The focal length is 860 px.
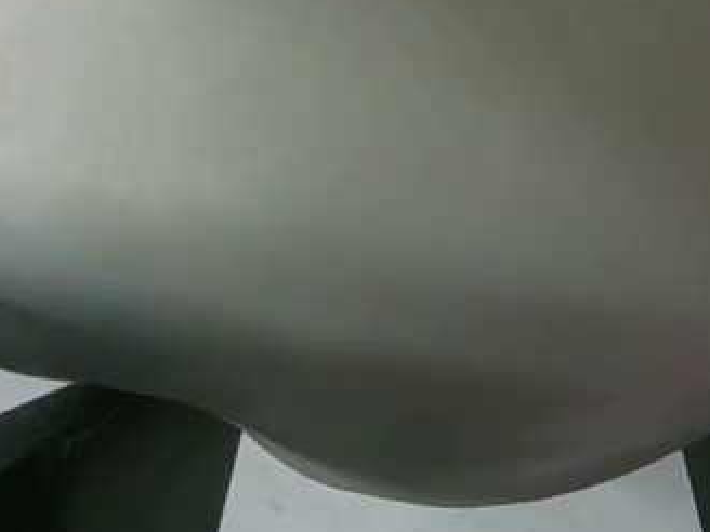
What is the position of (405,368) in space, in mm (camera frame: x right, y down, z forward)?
(7, 13, 107)

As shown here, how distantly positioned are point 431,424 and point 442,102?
46 mm

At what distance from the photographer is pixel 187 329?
0.359ft

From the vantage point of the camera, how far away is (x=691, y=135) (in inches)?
3.47

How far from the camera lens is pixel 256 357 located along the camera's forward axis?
111 millimetres

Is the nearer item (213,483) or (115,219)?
(115,219)

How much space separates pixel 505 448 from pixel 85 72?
0.237 feet

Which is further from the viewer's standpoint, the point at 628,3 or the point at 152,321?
the point at 152,321

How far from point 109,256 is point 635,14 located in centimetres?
6.6

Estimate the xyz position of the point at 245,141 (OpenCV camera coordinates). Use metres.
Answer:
(-0.012, -0.014, 0.095)

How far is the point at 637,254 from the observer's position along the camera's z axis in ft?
0.31

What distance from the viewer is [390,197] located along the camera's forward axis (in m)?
0.09

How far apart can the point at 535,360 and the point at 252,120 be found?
0.04m

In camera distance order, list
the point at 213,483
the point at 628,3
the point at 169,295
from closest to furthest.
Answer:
the point at 628,3
the point at 169,295
the point at 213,483

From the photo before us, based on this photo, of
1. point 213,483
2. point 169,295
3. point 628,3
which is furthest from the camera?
point 213,483

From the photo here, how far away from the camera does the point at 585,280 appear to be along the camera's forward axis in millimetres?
96

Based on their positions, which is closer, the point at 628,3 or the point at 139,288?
the point at 628,3

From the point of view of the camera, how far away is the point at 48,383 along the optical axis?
0.25m

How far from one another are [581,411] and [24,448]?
66mm

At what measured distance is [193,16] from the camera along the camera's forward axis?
0.301 feet

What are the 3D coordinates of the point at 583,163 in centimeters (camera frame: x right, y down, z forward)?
(2.5, -1.1, 9.0)

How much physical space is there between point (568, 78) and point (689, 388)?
0.05 meters

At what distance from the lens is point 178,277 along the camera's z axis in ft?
0.34
